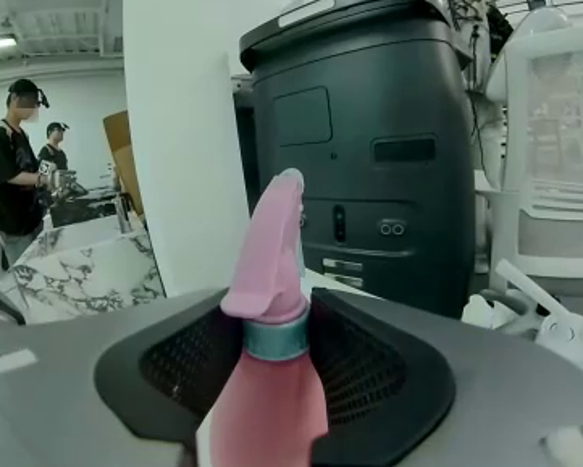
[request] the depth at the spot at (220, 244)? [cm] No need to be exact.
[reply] about 63 cm
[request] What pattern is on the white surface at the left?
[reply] Grey marble veining
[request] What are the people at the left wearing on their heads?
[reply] Dark caps
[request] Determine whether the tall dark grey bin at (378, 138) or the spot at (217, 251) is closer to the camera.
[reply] the tall dark grey bin at (378, 138)
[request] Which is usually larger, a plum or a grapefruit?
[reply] A grapefruit
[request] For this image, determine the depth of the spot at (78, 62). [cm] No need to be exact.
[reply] about 222 cm
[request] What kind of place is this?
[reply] It looks like an indoor workspace or lab with white walls.
